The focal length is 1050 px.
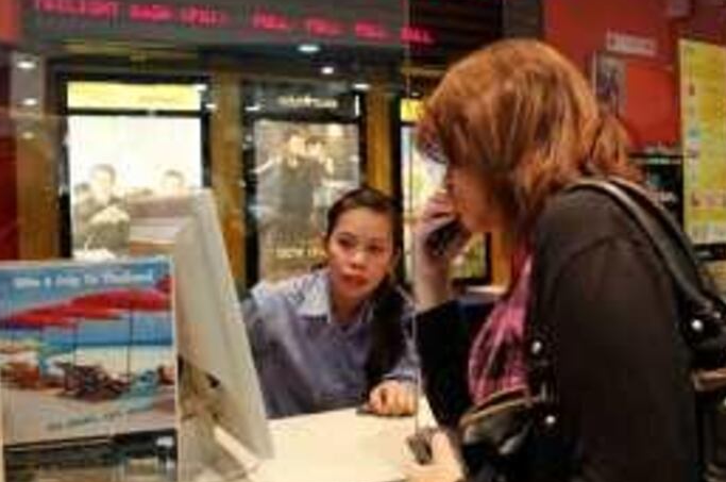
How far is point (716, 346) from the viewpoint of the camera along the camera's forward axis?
0.88m

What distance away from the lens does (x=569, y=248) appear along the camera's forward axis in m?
0.89

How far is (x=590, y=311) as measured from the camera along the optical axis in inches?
34.0

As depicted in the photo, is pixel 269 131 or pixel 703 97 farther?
pixel 269 131

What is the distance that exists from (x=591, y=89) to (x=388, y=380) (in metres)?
1.07

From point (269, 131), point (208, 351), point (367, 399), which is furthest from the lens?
point (269, 131)

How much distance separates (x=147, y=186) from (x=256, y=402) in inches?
104

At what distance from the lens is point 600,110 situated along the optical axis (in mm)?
1095

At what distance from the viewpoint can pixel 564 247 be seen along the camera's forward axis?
890mm

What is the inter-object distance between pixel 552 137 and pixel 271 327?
1.68 metres

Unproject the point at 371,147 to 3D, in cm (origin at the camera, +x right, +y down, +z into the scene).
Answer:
(4, -39, 436)

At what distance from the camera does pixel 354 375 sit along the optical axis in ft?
8.17

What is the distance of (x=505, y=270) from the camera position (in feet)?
3.94

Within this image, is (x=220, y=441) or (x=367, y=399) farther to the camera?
(x=367, y=399)

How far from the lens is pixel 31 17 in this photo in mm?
3370

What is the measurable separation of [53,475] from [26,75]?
2.44 meters

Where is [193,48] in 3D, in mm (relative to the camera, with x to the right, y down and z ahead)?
(-601, -684, 3742)

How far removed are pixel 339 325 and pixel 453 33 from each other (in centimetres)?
203

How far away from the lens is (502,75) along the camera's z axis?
106cm

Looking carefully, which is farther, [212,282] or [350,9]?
[350,9]

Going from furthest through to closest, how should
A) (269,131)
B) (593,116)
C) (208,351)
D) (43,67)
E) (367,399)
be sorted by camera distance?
(269,131), (43,67), (367,399), (208,351), (593,116)

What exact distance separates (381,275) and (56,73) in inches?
61.3

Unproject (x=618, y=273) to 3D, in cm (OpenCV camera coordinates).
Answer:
(21, 3, 86)
